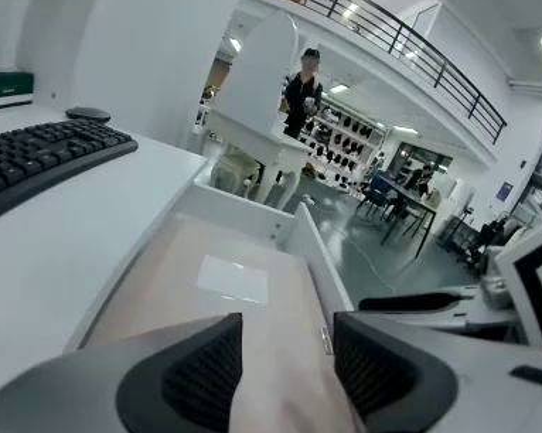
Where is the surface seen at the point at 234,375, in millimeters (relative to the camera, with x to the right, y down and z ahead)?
(-21, 86, 100)

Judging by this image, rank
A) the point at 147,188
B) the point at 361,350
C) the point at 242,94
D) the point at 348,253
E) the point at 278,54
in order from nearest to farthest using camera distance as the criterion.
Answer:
the point at 361,350, the point at 147,188, the point at 278,54, the point at 242,94, the point at 348,253

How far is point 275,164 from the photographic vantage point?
1.419m

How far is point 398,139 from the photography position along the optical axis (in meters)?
4.534

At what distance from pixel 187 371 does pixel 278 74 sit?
61.02 inches

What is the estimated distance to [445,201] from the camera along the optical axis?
13.902 feet

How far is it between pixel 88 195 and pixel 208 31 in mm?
1807

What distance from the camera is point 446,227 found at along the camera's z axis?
4.164 m

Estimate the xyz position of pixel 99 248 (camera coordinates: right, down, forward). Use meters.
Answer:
(-0.139, 0.026, 0.149)

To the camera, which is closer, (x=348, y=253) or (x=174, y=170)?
(x=174, y=170)

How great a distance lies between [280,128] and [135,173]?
128.6 centimetres

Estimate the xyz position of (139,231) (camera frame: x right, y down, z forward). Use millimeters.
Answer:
(-124, 14, 186)

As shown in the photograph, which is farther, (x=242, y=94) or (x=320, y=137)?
(x=320, y=137)

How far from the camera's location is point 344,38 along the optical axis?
2.929 meters

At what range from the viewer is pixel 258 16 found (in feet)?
9.427

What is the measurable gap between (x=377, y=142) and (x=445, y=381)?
16.484 ft

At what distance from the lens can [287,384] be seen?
6.61 inches

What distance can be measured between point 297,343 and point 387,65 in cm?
461.2

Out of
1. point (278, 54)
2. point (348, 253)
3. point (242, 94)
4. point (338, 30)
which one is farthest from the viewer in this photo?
point (338, 30)

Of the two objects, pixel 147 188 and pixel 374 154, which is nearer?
pixel 147 188

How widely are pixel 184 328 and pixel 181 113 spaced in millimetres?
1934

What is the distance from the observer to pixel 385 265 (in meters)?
2.164

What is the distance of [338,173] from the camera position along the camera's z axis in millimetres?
4360
